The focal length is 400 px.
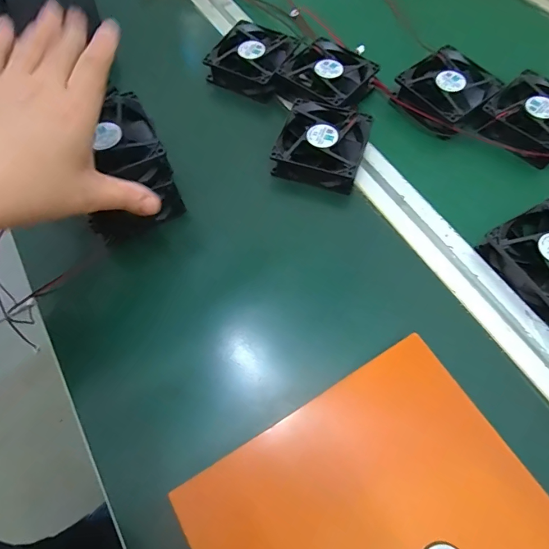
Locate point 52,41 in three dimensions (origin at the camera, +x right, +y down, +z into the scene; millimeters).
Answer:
(-150, -158, 271)

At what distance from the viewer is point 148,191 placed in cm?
29.4

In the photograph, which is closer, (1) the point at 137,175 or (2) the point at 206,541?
(2) the point at 206,541

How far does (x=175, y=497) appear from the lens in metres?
0.250

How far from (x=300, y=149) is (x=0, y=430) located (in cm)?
98.1

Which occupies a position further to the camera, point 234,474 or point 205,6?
point 205,6

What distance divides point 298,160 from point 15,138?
224 mm

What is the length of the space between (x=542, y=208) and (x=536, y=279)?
64 millimetres

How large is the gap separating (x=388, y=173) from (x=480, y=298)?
14.5 cm

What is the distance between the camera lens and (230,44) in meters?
0.438

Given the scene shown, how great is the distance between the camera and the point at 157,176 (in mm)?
327

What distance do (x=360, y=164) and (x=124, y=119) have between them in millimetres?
216

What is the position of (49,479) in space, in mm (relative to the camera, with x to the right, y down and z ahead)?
(-458, 418, 815)

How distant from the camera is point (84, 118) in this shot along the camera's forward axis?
25.1 centimetres

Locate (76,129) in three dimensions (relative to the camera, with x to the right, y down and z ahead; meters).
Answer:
(-0.120, -0.088, 0.244)

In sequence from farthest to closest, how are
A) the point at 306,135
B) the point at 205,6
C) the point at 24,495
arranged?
the point at 24,495
the point at 205,6
the point at 306,135

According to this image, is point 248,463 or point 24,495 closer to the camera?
point 248,463

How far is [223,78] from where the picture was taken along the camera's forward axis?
0.432 metres

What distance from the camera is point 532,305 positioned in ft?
1.057

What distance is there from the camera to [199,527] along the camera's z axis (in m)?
0.243

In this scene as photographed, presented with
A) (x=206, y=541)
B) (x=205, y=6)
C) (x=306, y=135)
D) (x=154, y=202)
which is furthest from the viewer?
(x=205, y=6)

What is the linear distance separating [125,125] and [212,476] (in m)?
0.272

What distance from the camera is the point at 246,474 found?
0.257 meters
